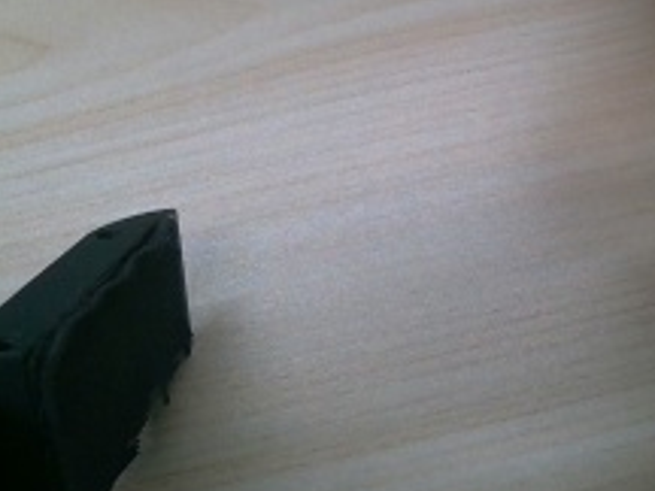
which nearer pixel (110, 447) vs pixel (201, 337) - pixel (110, 447)
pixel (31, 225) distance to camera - 122 mm
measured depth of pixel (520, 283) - 108 mm
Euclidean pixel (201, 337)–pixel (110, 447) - 36 mm
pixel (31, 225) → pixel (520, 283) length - 86 mm
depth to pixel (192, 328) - 110 mm
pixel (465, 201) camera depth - 115 mm
